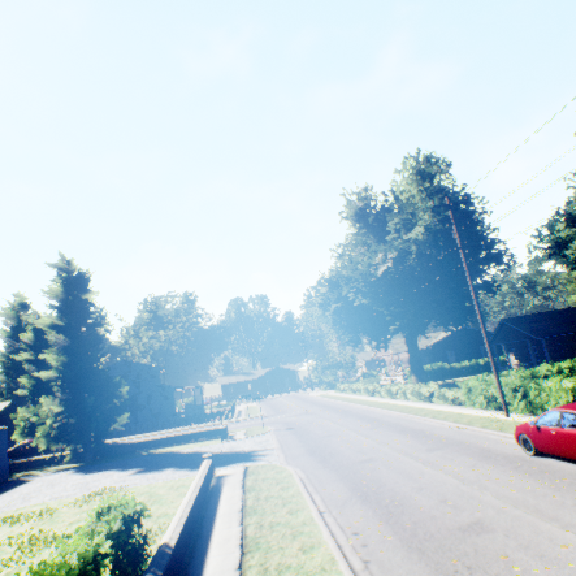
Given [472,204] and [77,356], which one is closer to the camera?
[77,356]

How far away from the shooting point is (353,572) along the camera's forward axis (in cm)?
806

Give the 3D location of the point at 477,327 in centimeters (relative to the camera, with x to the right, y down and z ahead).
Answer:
(3264, 691, 7553)

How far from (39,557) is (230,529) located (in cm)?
557

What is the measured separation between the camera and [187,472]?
2002 cm

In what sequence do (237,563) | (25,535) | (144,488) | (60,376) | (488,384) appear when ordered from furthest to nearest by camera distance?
(60,376)
(488,384)
(144,488)
(25,535)
(237,563)

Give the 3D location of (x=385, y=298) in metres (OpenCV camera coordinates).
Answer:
(8.85, 1.03, 39.40)

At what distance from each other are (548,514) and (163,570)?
8257 mm

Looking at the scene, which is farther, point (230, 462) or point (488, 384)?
point (488, 384)

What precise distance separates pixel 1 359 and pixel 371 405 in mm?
61200

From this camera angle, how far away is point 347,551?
29.5ft

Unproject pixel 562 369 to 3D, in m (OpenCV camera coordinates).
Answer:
(16.80, 5.11, 27.28)

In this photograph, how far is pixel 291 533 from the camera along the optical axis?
33.1 feet

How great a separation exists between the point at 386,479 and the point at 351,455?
4.51 m

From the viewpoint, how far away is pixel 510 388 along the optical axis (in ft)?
73.9

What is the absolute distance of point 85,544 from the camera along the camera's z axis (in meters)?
6.84

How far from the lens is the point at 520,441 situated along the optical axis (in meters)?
14.9

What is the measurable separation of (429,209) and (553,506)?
33.0m

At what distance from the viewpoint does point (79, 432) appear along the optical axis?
28.8m

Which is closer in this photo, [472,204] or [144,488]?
[144,488]

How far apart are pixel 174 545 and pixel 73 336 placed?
26166mm

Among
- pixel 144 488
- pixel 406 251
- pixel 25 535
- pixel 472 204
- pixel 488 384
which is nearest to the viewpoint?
pixel 25 535

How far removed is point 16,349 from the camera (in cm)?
6658
